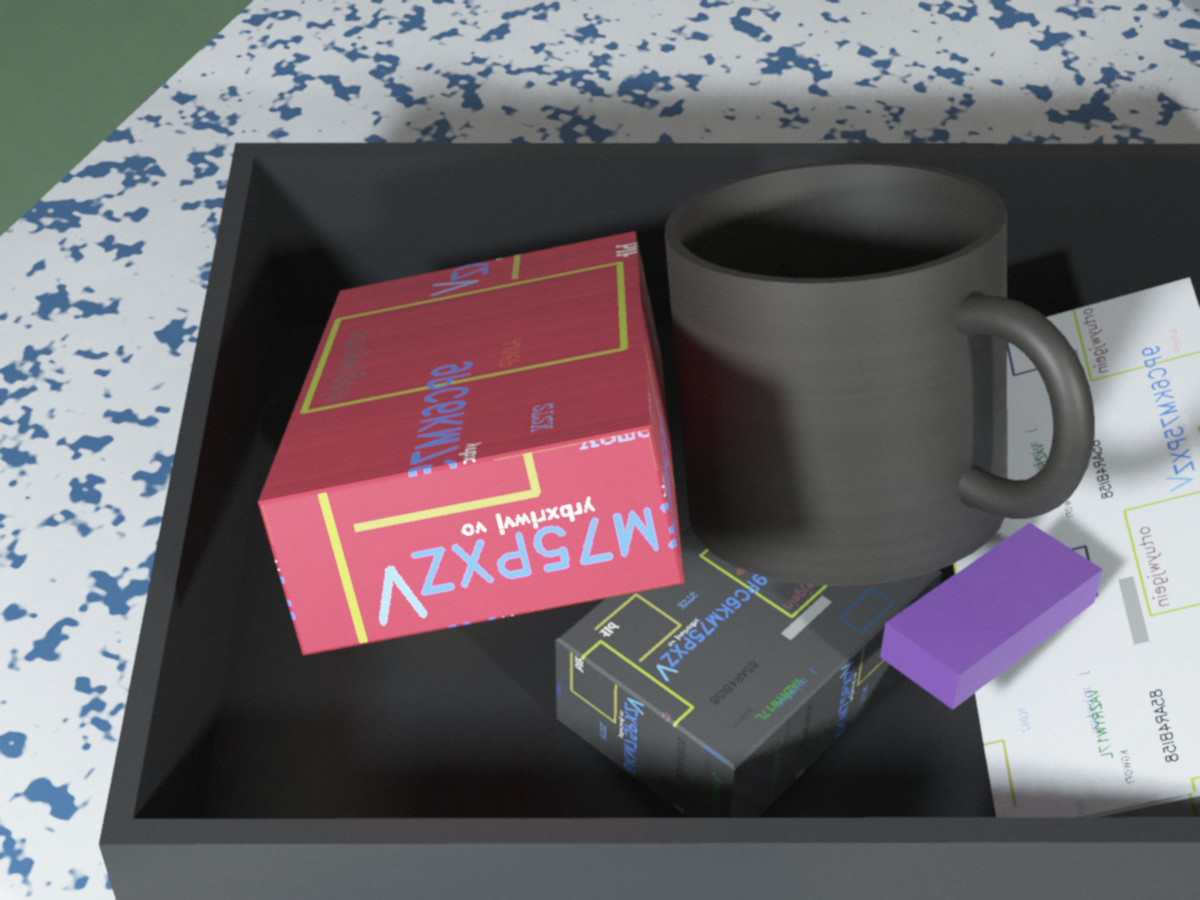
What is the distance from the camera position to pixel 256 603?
0.60 metres

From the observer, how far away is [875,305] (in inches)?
19.32

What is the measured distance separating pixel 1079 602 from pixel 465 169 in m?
0.24

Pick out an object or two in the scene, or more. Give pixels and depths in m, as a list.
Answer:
- mug [857, 372]: 0.498 m

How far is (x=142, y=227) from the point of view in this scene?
727 millimetres

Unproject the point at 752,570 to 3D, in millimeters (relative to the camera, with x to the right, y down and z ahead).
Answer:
(40, 32, 536)

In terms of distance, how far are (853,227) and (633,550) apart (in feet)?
0.50

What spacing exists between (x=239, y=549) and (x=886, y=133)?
12.16 inches

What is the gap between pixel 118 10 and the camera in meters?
1.96

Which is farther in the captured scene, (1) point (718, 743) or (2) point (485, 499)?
(1) point (718, 743)

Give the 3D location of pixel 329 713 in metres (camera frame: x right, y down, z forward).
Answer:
(-0.077, 0.075, 0.574)

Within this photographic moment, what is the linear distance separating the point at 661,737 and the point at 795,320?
11.9 cm

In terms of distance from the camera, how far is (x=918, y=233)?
56.2 cm

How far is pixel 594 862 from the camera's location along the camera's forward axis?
0.47 m

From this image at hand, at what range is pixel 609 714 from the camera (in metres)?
0.55

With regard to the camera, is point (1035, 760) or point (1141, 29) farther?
point (1141, 29)

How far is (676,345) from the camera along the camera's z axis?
0.54m

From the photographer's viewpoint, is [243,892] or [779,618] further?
[779,618]
